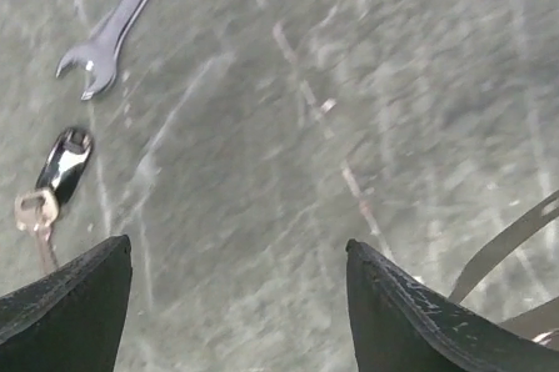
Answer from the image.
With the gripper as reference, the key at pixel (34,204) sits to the left.
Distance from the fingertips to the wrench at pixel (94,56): 8.9 in.
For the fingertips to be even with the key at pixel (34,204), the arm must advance 4.2 in.
